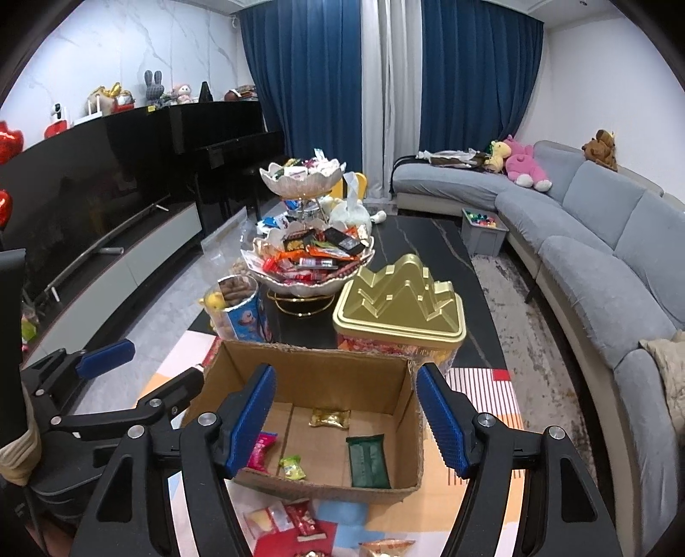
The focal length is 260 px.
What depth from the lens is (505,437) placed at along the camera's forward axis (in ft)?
0.219

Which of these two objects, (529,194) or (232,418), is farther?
(529,194)

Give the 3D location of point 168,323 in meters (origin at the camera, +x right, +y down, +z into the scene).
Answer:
(-0.917, 0.148, 1.133)

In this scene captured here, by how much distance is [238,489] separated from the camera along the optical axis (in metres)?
0.273

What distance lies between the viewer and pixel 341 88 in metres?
1.886

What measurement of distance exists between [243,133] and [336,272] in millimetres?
2323

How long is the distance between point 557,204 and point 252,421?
2.239 meters

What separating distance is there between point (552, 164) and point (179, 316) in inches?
113.68

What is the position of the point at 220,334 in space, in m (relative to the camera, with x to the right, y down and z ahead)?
(-0.221, 0.069, 0.424)

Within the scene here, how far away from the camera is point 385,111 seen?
6.550 ft

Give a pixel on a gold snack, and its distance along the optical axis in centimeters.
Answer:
(330, 418), 35.7 centimeters

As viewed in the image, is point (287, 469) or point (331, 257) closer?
point (287, 469)

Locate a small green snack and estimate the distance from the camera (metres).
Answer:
(292,466), 0.292 metres

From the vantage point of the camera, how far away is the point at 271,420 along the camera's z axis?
35.7 centimetres

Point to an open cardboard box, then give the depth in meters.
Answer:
(308, 364), 0.305 meters

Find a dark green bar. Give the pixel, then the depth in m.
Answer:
[368,461], 0.298 m

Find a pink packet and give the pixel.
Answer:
(259, 456)

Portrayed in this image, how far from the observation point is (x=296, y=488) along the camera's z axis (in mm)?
201

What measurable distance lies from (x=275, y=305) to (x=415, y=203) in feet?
4.957

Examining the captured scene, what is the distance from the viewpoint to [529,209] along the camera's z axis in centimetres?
118.0

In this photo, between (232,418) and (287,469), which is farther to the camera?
(287,469)

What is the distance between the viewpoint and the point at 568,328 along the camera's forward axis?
0.778 meters
